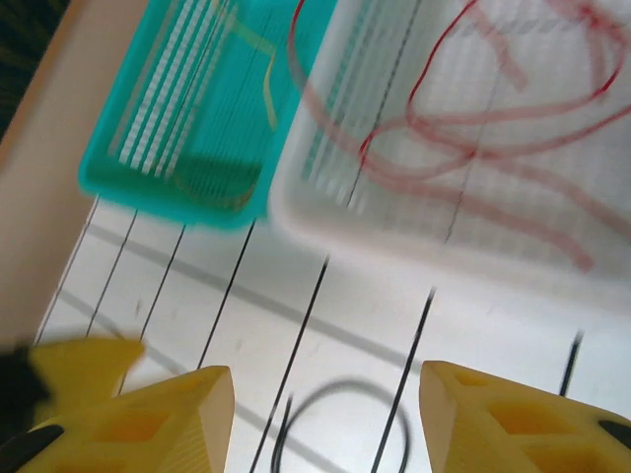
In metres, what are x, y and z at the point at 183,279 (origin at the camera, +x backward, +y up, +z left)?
(-0.441, -0.044, 0.149)

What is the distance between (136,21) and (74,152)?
23.7 centimetres

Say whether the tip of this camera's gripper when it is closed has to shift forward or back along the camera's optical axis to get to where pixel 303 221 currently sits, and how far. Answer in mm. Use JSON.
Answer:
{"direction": "forward", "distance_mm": 170}

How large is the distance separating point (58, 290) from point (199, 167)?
0.959 feet

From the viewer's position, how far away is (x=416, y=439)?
0.932ft

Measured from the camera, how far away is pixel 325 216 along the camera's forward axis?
0.296m

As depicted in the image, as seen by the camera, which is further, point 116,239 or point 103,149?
point 116,239

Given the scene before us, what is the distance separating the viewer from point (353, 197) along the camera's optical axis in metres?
0.334

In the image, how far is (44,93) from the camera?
1.800 ft

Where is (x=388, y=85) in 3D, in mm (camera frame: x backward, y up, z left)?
(-355, 142, -67)

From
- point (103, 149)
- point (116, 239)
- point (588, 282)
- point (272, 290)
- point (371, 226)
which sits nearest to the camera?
point (588, 282)

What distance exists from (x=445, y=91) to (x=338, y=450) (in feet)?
1.043

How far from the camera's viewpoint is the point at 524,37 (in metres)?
0.323

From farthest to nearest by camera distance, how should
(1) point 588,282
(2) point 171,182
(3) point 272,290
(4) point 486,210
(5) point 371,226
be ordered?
(2) point 171,182, (3) point 272,290, (5) point 371,226, (4) point 486,210, (1) point 588,282

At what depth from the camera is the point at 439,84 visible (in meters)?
0.349

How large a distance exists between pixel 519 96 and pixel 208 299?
347mm

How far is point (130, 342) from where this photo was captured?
252 mm

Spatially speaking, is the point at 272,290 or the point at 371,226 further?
the point at 272,290

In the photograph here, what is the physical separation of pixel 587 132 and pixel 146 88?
434 mm

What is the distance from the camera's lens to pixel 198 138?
0.487 meters

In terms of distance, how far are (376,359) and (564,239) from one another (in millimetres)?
164

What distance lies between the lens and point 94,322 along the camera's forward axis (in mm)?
498

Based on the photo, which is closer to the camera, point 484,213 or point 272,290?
point 484,213

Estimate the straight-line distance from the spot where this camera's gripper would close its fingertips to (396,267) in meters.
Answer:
0.134

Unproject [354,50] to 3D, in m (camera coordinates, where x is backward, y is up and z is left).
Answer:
(-0.303, 0.149, -0.031)

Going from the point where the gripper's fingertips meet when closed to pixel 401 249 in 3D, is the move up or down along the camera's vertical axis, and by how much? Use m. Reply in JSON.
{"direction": "up", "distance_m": 0.029}

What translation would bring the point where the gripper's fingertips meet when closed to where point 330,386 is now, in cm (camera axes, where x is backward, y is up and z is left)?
(-23.3, -8.8, -1.1)
